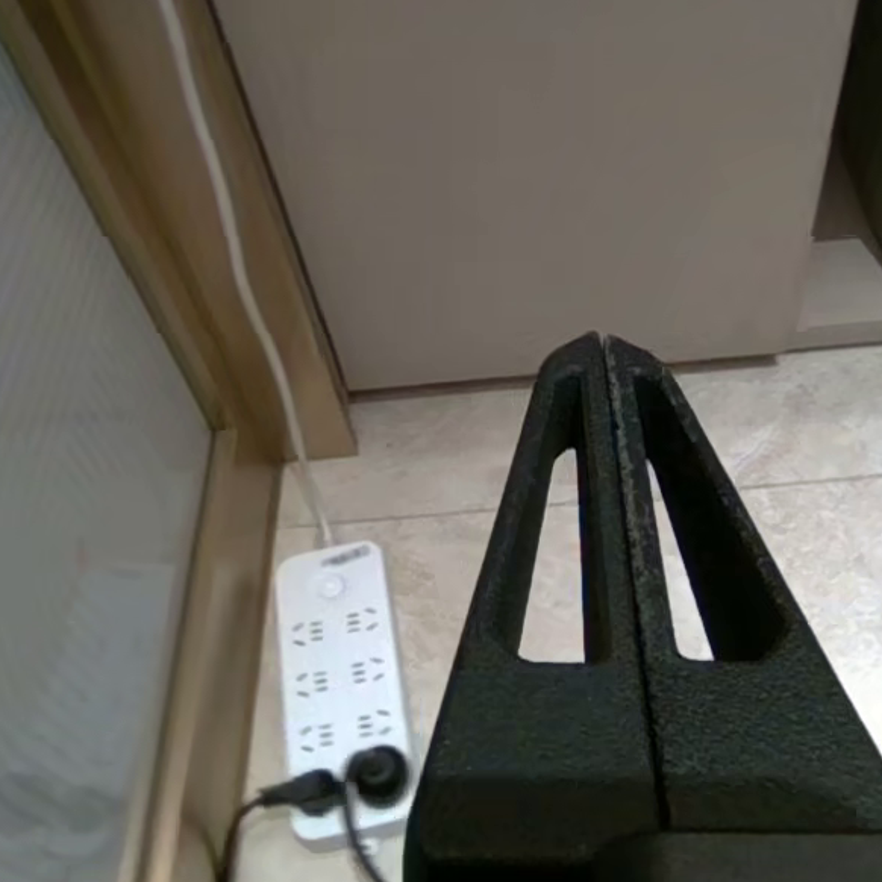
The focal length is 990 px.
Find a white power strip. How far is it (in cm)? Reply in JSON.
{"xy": [344, 706], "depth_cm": 73.8}
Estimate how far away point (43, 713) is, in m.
0.511
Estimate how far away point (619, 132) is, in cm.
71.1
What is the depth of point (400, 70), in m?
0.660
